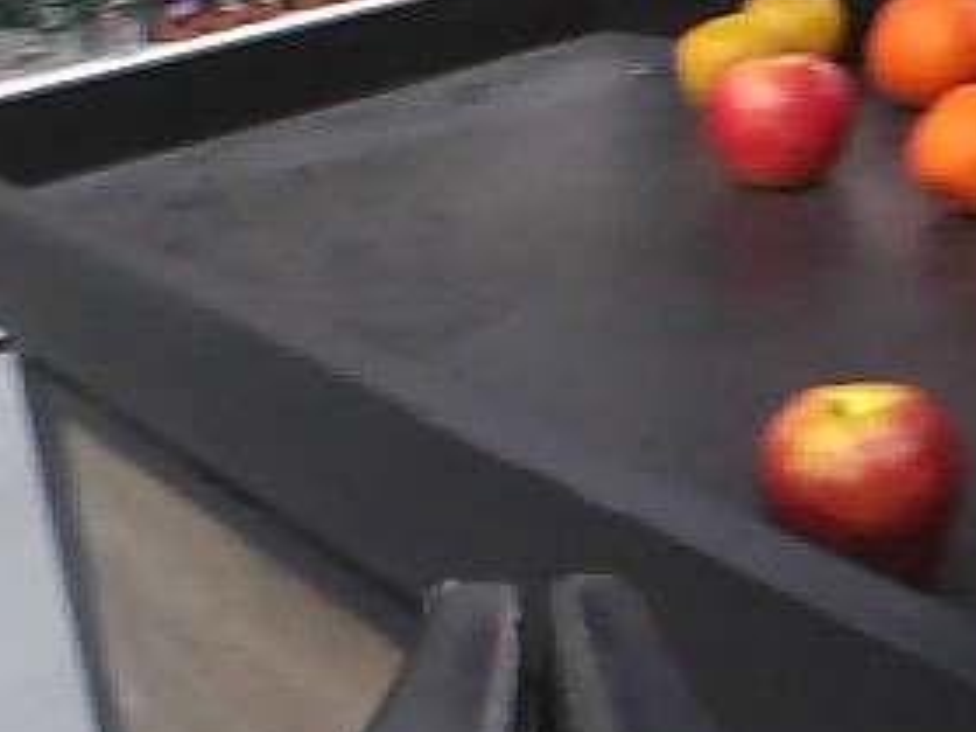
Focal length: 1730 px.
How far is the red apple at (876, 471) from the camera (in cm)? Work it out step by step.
Actual span ~ 7.3 cm
Opposite edges: (762, 434), (958, 499)
Span in the image = sqrt((958 - 762)**2 + (499 - 434)**2) = 206 px
Depth = focal length * actual span / span in the image = 1730 * 7.3 / 206 = 61.3 cm
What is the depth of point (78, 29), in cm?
319.6
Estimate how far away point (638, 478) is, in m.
0.617
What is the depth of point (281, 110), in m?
1.490
